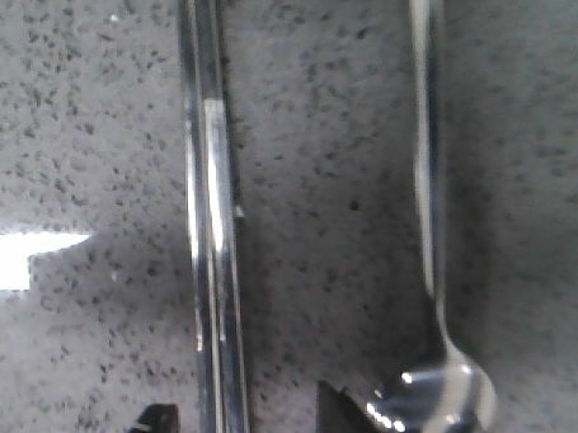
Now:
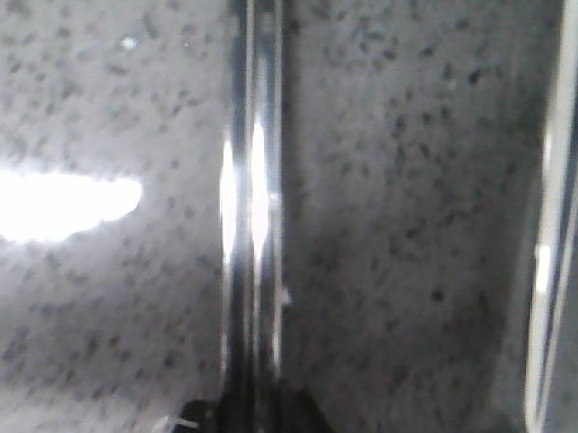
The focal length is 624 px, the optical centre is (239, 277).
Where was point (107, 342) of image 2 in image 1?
[102, 252]
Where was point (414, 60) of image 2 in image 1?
[317, 23]
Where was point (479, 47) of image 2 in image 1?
[362, 13]
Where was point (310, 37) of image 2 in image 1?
[241, 9]
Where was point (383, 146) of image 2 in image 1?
[301, 88]
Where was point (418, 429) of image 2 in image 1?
[352, 321]
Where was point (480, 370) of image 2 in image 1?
[395, 266]
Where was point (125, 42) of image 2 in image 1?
[111, 17]
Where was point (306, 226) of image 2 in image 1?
[250, 152]
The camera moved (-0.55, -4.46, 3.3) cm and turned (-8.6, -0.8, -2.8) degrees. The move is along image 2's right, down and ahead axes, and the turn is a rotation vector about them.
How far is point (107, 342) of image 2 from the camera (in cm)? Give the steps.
Match in image 1: (102, 252)
Lens distortion: small
Without the rotation = (102, 252) rotated by (8.6, 0.8, 2.8) degrees = (112, 151)
Parallax in y = 151 - 342 = -191 px
Pixels from centre = 151 - 277 = -126 px
Depth = (focal length * move down - pixels from centre * move ahead) / parallax = (624 * (-4.46) - (-126) * 3.3) / (-191) = (-2783.04 - (-415.8)) / (-191) = -2367.24 / (-191) = 12.4 cm
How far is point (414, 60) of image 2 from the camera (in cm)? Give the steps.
Match in image 1: (317, 23)
Lens distortion: small
Without the rotation = (317, 23) rotated by (8.6, 0.8, 2.8) degrees = (348, -90)
Parallax in y = -90 - 60 = -150 px
Pixels from centre = -90 - 277 = -367 px
Depth = (focal length * move down - pixels from centre * move ahead) / parallax = (624 * (-4.46) - (-367) * 3.3) / (-150) = (-2783.04 - (-1211.1)) / (-150) = -1571.94 / (-150) = 10.5 cm
